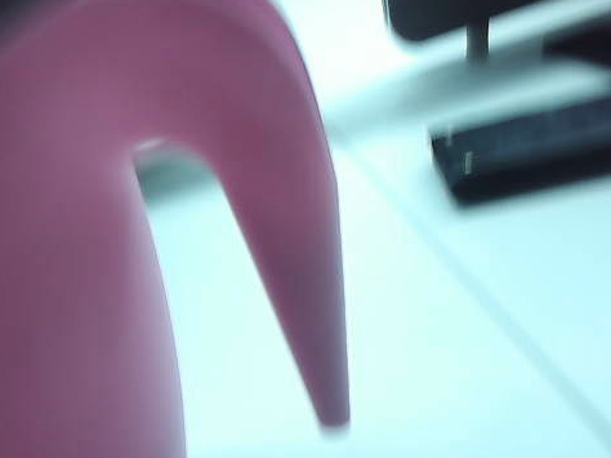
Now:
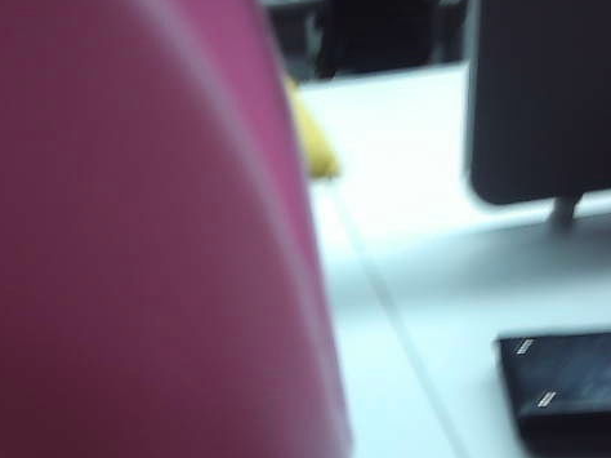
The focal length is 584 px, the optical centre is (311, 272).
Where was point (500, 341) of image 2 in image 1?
[433, 141]
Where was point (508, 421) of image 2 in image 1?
[446, 193]
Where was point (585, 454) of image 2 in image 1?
[505, 202]
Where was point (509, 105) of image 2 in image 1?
out of view
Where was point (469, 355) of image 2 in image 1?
[412, 159]
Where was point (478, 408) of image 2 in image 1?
[423, 192]
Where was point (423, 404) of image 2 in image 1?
[380, 198]
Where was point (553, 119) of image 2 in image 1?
out of view
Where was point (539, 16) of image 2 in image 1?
out of view
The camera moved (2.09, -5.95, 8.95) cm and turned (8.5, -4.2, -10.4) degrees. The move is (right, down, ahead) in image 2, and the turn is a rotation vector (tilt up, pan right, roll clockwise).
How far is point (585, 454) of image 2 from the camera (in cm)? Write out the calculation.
In image 1: (505, 202)
Lens distortion: small
With the camera's turn undone = (505, 202) rotated by (-8.5, 4.2, 10.4) degrees = (555, 329)
Disparity in y = 329 - 454 = -125 px
Pixels from centre = 329 - 272 = 57 px
Depth = (focal length * move down - pixels from centre * move ahead) / disparity = (584 * (-5.95) - 57 * 8.95) / (-125) = (-3474.8 - 510.15) / (-125) = -3984.95 / (-125) = 31.9 cm
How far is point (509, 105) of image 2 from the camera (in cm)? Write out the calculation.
In image 1: out of view, so can't triangulate
Estimated depth ≈ 50.9 cm
